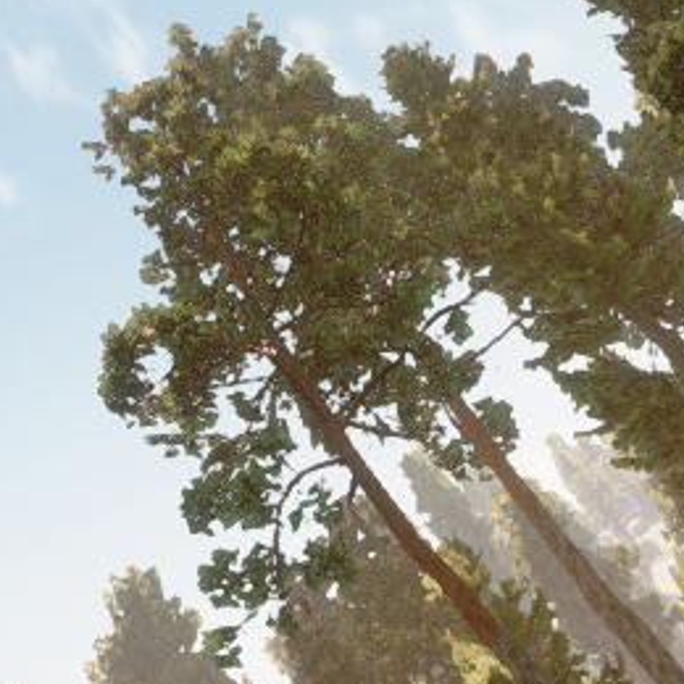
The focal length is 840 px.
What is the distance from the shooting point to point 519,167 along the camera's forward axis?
198ft

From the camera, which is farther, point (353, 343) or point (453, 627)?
point (453, 627)

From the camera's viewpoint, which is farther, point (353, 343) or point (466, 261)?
point (466, 261)

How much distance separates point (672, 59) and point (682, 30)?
2386 mm

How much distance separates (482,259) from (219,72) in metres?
25.8

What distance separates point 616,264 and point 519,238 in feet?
20.4

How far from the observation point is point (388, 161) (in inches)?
2350

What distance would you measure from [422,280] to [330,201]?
685 cm

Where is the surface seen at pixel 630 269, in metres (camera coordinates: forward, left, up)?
(57.88, -19.49, 5.53)

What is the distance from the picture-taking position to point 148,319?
40147 millimetres

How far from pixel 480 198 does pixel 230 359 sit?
887 inches

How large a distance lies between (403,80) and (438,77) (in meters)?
3.35

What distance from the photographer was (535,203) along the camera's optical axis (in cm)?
5561

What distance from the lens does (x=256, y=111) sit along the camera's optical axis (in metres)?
59.6

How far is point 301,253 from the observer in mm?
41968

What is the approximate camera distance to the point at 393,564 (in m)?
76.1

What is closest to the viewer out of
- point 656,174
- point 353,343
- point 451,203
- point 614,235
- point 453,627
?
point 353,343

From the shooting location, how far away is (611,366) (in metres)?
53.6

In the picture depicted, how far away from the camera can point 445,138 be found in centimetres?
6016

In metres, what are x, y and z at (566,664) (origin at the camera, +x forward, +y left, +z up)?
(56.46, -13.64, -18.89)

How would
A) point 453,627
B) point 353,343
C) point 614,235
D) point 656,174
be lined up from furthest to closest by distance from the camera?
1. point 453,627
2. point 656,174
3. point 614,235
4. point 353,343

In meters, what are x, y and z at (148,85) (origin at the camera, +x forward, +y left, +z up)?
(49.98, 12.14, 16.25)
